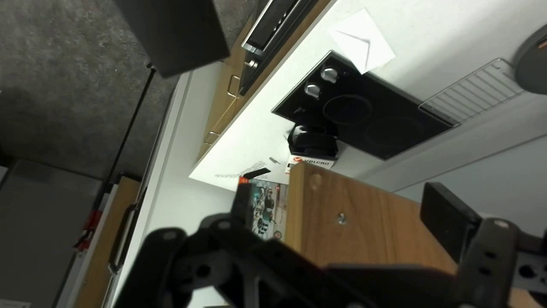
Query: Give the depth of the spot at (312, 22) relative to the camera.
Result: 29.6 inches
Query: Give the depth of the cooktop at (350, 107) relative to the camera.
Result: 36.7 inches
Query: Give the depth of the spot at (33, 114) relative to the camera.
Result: 122.0 inches
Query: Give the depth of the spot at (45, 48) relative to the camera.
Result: 91.1 inches
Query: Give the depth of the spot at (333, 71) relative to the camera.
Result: 32.0 inches
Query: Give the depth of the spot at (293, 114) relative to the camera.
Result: 39.3 inches
